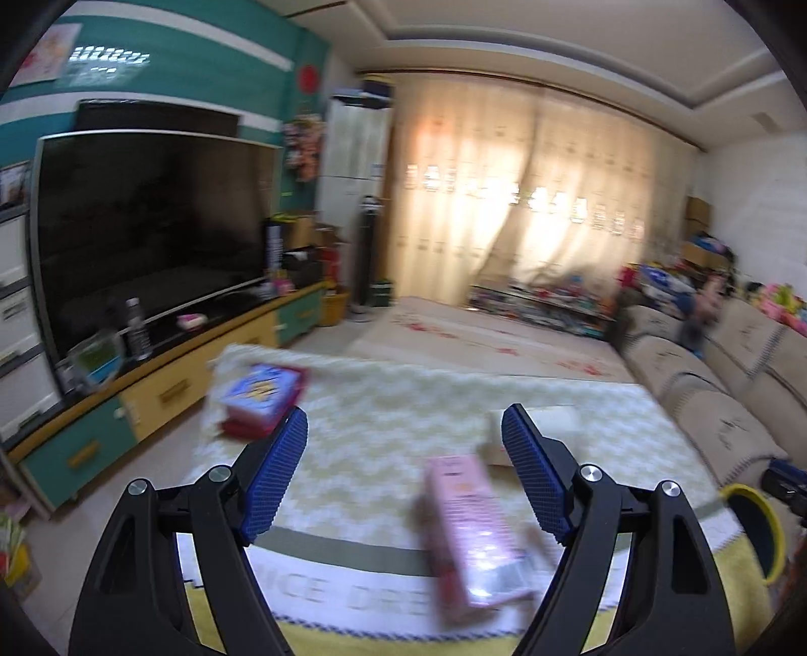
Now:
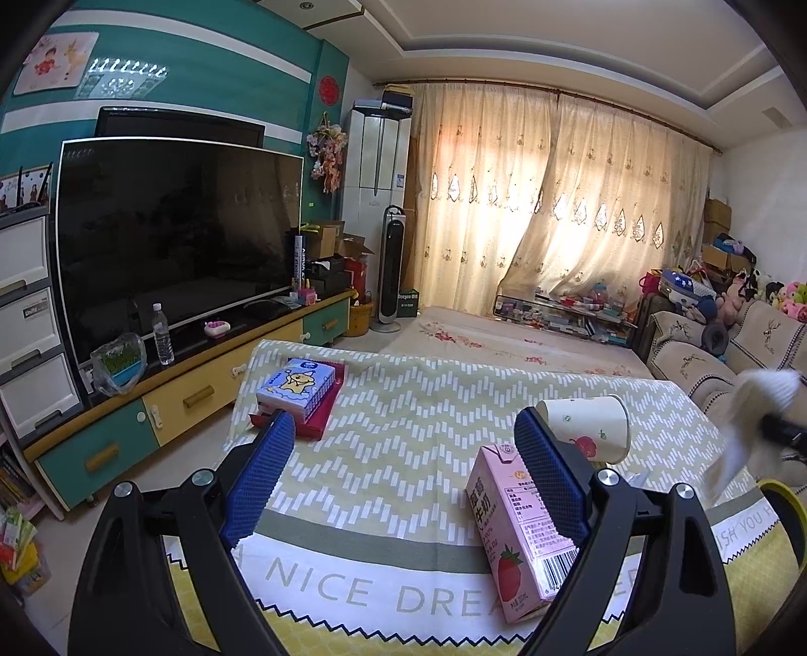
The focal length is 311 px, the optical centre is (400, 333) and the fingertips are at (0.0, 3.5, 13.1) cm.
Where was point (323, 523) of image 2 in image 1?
[284, 526]
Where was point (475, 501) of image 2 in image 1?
[425, 509]
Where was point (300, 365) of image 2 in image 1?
[264, 372]
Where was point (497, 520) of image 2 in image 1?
[440, 528]
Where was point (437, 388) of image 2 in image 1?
[396, 394]
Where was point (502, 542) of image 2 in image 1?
[445, 548]
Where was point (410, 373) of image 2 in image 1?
[370, 378]
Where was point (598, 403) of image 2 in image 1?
[553, 413]
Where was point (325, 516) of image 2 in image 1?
[287, 520]
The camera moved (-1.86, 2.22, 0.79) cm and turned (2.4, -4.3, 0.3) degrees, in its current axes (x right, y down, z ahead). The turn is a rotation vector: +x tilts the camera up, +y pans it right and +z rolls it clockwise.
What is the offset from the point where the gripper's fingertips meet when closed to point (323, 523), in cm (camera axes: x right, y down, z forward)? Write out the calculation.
Match in image 1: (284, 526)
Lens distortion: too large to triangulate
Estimated depth ≈ 17.8 cm
Right of the camera ≈ -5.3 cm
Down from the camera ≈ 12.9 cm
Offset = (right, down, depth) − fingertips = (-5.3, 12.9, 17.8) − (0.0, 3.5, 13.1) = (-5.3, 9.4, 4.7) cm
Between the fingers? no
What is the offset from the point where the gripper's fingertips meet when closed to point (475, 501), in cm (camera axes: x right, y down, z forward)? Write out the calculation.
Match in image 1: (425, 509)
Lens distortion: large, but it mostly cancels out here
Without the rotation = (425, 509) rotated by (-2.4, 4.3, -0.3) degrees = (451, 528)
Disparity in y = 528 − 501 = 27 px
Pixels from centre = 528 − 333 = 195 px
Depth = (focal length × move down − pixels from centre × move ahead) / disparity = (311 × 2.22 − 195 × 0.79) / 27 = (690.42 − 154.05) / 27 = 536.37 / 27 = 19.9 cm
Right of the camera ≈ 5.5 cm
Down from the camera ≈ 12.4 cm
Offset = (right, down, depth) − fingertips = (5.5, 12.4, 19.9) − (0.0, 3.5, 13.1) = (5.5, 8.9, 6.8) cm
Between the fingers? no
